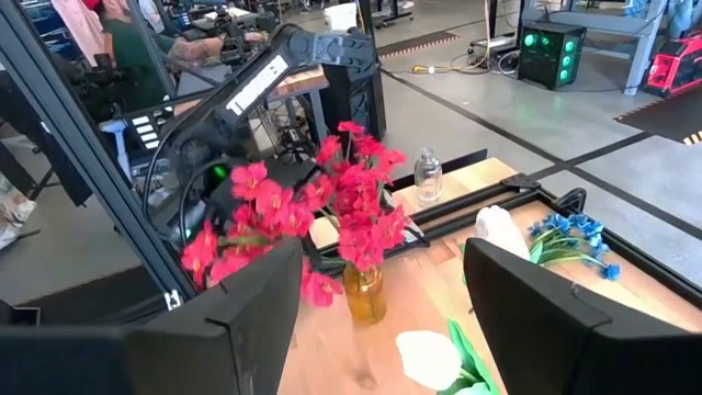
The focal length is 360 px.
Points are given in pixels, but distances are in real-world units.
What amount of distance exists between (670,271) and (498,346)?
683mm

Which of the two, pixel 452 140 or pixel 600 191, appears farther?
pixel 452 140

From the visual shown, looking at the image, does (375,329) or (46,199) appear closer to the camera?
(375,329)

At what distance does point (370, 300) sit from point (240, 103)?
0.352m

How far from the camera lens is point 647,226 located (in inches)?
70.21

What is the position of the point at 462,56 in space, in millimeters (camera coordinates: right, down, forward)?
(1396, -1702, 4386)

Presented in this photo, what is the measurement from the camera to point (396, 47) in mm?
5062

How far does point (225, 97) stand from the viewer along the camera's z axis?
42.3cm

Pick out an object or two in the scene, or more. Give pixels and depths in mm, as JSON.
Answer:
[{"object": "amber vase", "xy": [364, 295], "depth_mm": 561}, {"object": "red blooms", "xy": [351, 214], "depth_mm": 419}, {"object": "white bloom", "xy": [432, 357], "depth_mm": 219}]

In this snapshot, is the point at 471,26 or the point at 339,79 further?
the point at 471,26

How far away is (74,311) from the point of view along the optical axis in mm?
1765

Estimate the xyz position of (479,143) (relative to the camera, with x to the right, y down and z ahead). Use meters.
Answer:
(0.988, -0.387, 2.693)

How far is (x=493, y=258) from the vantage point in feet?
0.291

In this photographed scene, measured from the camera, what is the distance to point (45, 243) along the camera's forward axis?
2349 mm

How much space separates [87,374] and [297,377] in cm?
57.0

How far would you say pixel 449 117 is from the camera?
3.118m

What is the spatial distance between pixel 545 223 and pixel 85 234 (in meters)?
2.736

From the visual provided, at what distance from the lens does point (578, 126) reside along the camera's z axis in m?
2.664
